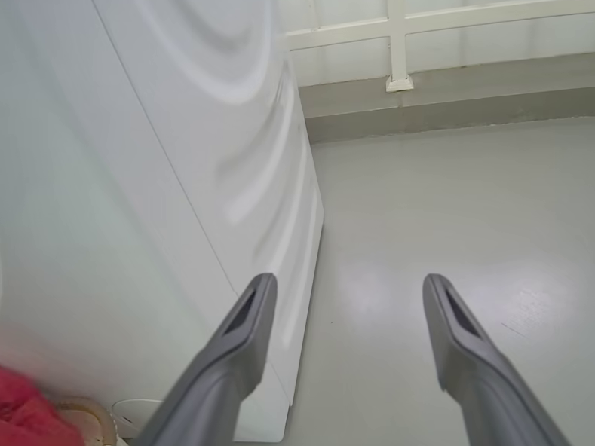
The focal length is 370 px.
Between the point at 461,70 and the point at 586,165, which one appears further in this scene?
the point at 461,70

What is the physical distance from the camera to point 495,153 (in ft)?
2.736

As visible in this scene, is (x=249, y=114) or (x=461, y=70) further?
(x=461, y=70)

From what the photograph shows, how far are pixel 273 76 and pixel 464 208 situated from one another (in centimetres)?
44.1

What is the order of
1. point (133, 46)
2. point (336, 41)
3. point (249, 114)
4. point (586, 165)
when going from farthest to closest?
1. point (336, 41)
2. point (586, 165)
3. point (249, 114)
4. point (133, 46)

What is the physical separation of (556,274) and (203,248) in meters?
0.529

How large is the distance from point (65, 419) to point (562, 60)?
4.439 feet

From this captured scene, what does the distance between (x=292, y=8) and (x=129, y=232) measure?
1029 millimetres

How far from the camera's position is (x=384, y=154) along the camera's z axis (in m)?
0.936

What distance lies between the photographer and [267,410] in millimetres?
374

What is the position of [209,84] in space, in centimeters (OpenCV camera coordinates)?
(-7.0, -11.0, 31.5)

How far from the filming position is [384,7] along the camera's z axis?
3.336ft

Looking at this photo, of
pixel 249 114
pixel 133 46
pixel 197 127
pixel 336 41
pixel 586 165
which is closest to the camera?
pixel 133 46

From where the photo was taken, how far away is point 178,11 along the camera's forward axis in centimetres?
27.7

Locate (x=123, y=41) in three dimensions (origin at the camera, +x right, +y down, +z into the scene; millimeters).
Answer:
(-94, -98, 219)

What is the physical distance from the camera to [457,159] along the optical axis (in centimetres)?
85.1

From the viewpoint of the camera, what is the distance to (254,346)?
3.28 inches

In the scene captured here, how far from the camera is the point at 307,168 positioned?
0.651m

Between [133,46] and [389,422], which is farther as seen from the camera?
[389,422]

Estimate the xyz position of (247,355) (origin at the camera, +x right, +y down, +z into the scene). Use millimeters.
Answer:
(-11, 29, 80)

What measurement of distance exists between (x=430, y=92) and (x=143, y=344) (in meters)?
0.982

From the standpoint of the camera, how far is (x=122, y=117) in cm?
21.2

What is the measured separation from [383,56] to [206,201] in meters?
1.010
